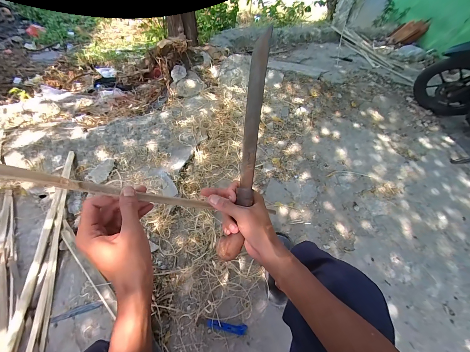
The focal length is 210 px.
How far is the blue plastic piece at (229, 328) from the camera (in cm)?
76.1
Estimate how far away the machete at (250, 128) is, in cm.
36.1
